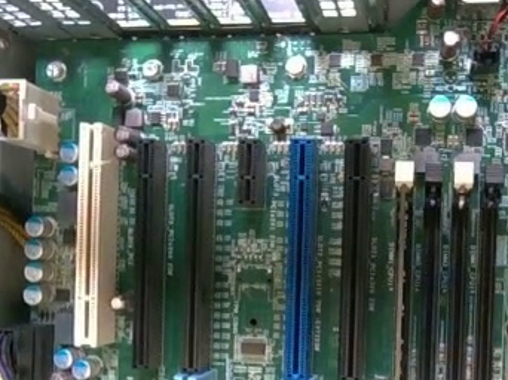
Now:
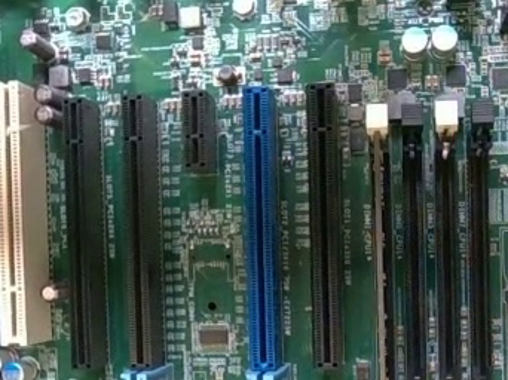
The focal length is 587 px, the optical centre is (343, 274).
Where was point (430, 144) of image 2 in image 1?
[448, 195]
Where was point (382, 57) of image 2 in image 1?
[411, 117]
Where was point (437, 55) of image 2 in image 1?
[459, 119]
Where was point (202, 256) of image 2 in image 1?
[247, 278]
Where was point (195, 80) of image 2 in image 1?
[249, 128]
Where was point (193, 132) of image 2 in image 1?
[247, 174]
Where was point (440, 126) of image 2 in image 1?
[458, 184]
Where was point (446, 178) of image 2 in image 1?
[461, 225]
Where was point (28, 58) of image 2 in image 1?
[109, 101]
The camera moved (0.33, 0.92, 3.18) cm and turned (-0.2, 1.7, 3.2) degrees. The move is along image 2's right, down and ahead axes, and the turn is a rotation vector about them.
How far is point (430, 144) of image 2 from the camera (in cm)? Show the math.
In image 1: (448, 195)
Lens distortion: small
Corrected for the turn = (448, 195) rotated by (0.2, -1.7, -3.2) degrees = (426, 188)
Shift in y = 188 - 144 = 44 px
Pixels from centre = 188 - 274 = -86 px
Depth = (focal length * move down - pixels from centre * move ahead) / shift = (587 * 0.92 - (-86) * 3.18) / 44 = (540.04 - (-273.48)) / 44 = 813.52 / 44 = 18.5 cm
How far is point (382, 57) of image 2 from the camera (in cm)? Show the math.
In image 1: (411, 117)
Lens distortion: small
Corrected for the turn = (411, 117) rotated by (0.2, -1.7, -3.2) degrees = (385, 112)
Shift in y = 112 - 57 = 55 px
Pixels from centre = 112 - 274 = -162 px
Depth = (focal length * move down - pixels from centre * move ahead) / shift = (587 * 0.92 - (-162) * 3.18) / 55 = (540.04 - (-515.16)) / 55 = 1055.2 / 55 = 19.2 cm
